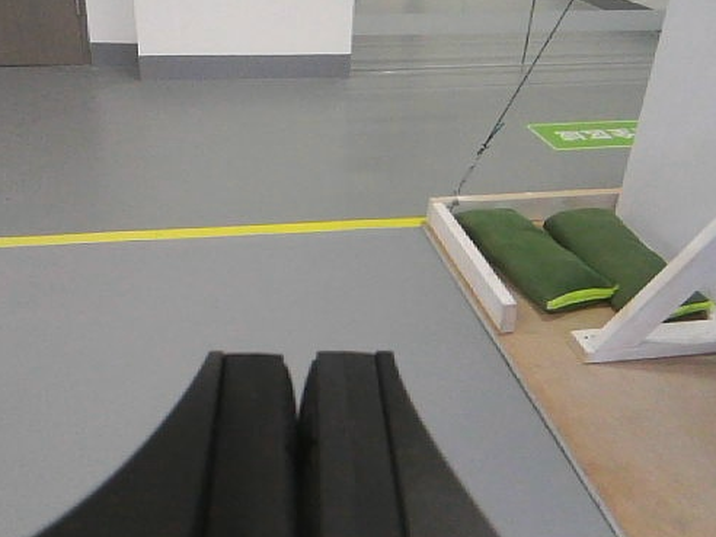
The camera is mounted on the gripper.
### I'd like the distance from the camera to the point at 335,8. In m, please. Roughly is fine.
3.1 meters

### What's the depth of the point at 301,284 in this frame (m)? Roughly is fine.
1.8 meters

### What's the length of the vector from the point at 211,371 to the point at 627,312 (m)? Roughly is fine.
1.5 meters

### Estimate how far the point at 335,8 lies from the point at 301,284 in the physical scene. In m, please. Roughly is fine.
1.8 meters

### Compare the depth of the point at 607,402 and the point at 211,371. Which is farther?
the point at 607,402

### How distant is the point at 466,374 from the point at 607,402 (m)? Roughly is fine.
0.3 meters

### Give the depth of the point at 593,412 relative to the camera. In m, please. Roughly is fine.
1.4 meters

